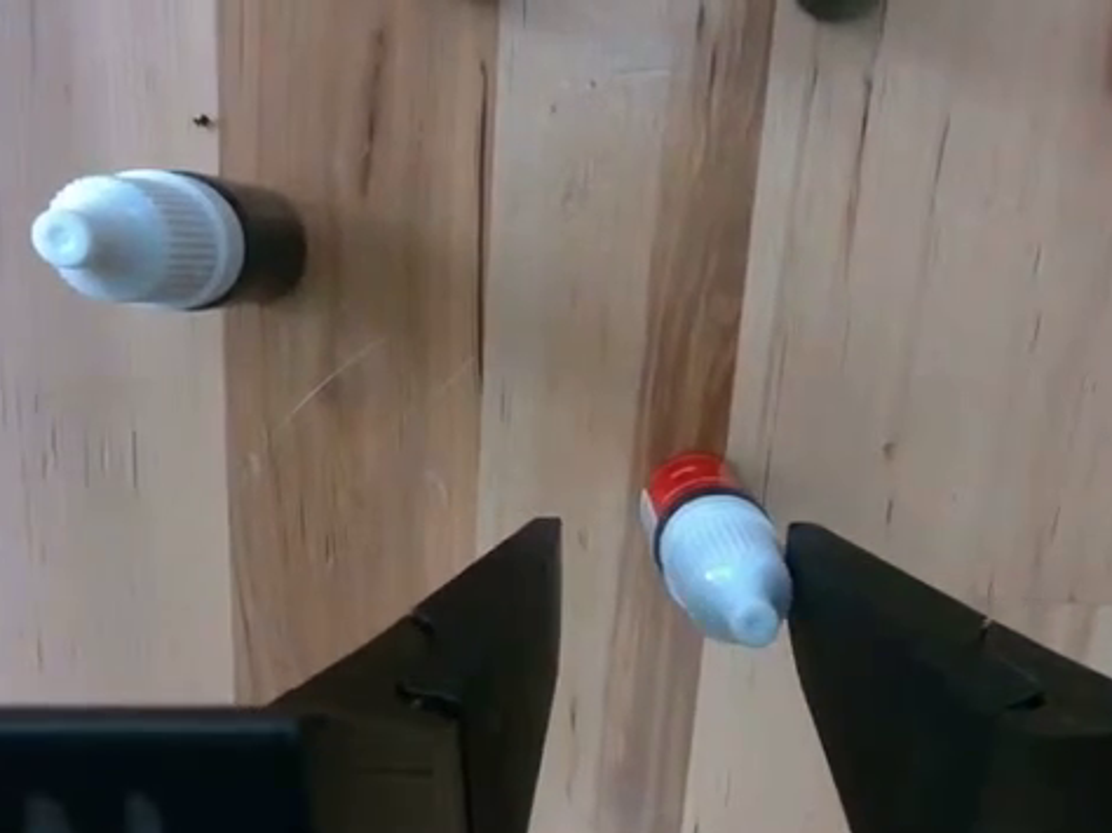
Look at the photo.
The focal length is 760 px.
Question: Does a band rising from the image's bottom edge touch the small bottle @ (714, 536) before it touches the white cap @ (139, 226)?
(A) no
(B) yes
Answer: B

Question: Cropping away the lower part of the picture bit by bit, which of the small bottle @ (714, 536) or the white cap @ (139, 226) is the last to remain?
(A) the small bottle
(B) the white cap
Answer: B

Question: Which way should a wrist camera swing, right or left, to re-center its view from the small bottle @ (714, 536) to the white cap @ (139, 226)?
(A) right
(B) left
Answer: B

